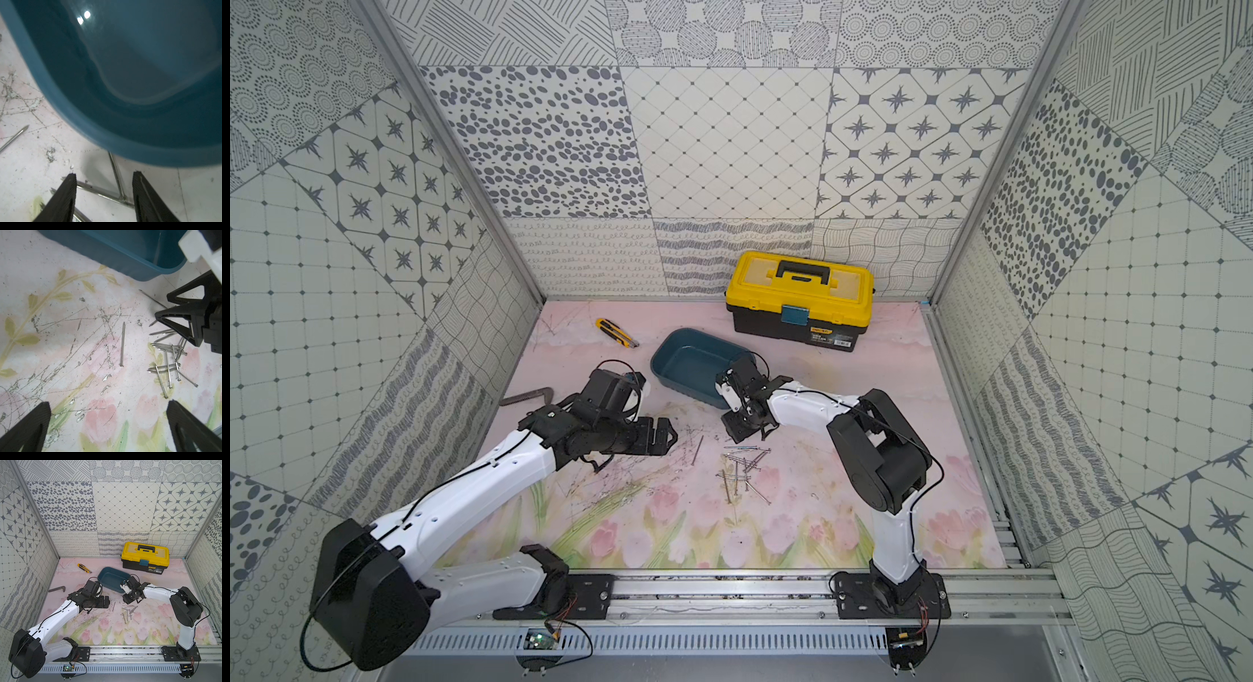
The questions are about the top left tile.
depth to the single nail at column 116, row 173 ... 0.11 meters
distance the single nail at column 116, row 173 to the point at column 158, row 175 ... 0.03 meters
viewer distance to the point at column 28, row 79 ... 0.11 meters
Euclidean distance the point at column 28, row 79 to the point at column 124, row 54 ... 0.09 meters
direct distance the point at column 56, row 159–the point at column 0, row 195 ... 0.07 meters
